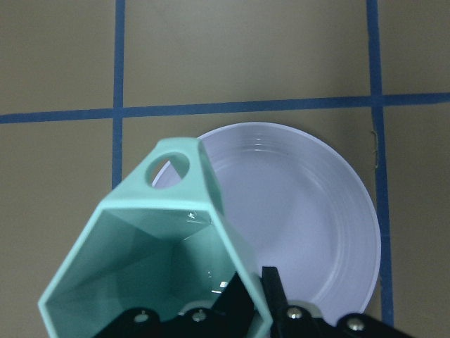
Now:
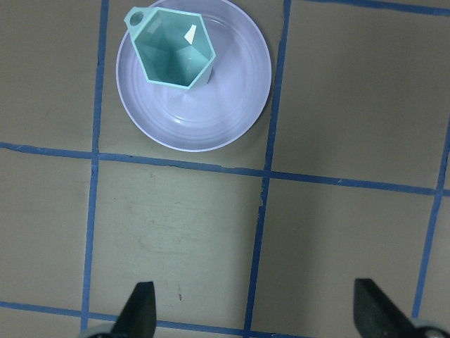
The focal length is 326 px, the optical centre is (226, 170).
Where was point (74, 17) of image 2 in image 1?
[77, 173]
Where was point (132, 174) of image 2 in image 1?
out of view
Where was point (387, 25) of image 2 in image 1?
out of view
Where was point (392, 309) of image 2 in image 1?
on the gripper
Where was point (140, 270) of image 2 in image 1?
out of view
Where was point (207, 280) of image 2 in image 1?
out of view
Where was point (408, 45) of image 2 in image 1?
out of view
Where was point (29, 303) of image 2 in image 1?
out of view
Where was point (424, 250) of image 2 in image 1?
out of view
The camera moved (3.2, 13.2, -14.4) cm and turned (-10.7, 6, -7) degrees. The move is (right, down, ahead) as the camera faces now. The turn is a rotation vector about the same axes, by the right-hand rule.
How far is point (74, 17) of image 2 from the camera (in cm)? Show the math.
In image 1: (77, 173)
Lens distortion: small
Without the rotation = (77, 173) rotated by (10.7, -6, 7) degrees = (34, 88)
Shift in y = 88 − 17 = 71 px
Pixels from centre = 88 − 170 = -82 px
Depth = (focal length × move down − pixels from centre × move ahead) / shift = (326 × 13.2 − (-82) × (-14.4)) / 71 = (4303.2 − 1180.8) / 71 = 3122.4 / 71 = 44.0 cm
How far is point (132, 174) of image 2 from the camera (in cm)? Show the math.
In image 1: out of view, so can't triangulate
Depth ≈ 46.2 cm
